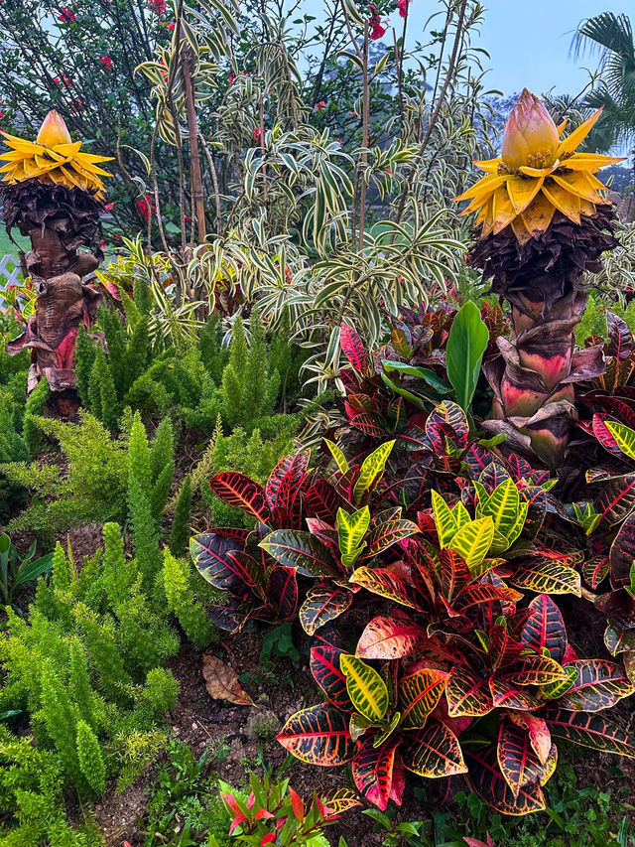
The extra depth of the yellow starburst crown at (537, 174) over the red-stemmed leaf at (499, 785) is 16.1 cm.
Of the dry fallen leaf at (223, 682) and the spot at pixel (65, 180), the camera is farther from the spot at pixel (65, 180).
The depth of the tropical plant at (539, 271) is 113.9 cm.
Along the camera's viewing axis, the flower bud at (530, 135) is 110.3 cm out.
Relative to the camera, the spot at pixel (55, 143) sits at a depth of 159.0 cm.
